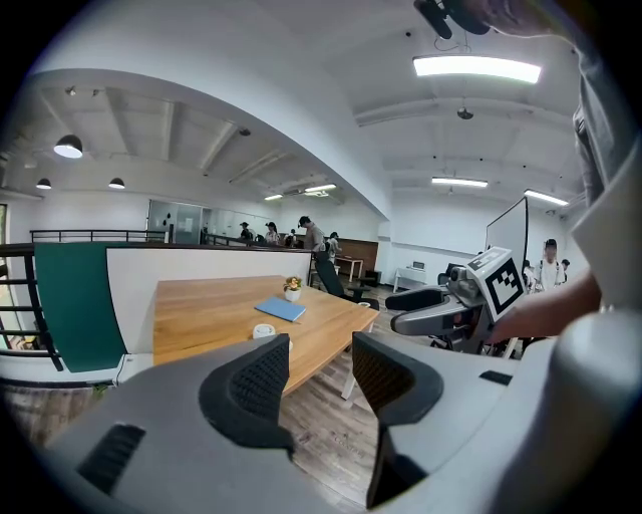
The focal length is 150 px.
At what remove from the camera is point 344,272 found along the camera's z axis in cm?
533.8

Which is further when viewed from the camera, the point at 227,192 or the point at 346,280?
the point at 227,192

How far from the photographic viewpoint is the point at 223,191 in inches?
223.36

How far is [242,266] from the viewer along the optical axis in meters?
1.18

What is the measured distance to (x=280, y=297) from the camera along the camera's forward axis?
2.896ft

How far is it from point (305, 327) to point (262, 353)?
1.863 feet

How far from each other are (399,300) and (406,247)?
15.652 ft

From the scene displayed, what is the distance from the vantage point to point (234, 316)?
0.57 meters

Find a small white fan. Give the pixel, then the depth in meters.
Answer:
(263,331), 0.452 meters

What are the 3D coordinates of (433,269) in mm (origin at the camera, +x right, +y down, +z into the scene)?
(3307, 345, 3787)

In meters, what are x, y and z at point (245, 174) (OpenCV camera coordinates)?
(-2.758, -3.103, 4.891)

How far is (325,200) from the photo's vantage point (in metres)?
6.00

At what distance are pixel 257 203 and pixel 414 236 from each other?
6440 mm

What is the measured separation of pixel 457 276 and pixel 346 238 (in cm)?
547.7

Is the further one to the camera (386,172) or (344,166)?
(386,172)

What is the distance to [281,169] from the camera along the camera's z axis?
451.9 centimetres

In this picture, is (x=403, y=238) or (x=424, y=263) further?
(x=403, y=238)

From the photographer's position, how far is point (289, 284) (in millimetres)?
848
